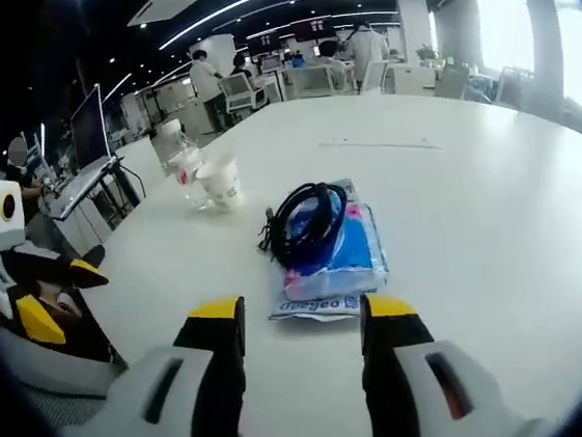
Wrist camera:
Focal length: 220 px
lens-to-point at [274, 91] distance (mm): 3210
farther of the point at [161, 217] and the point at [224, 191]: point at [161, 217]
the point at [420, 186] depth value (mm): 310
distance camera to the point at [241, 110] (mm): 2735
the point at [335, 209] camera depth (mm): 243
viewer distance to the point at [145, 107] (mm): 4010
